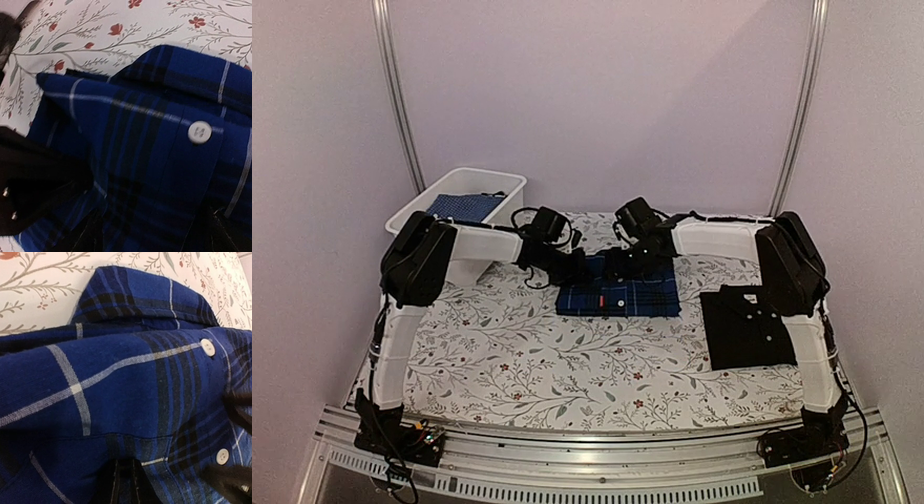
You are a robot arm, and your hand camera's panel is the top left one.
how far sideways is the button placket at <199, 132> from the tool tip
Right 25 mm

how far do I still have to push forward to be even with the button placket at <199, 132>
20 mm

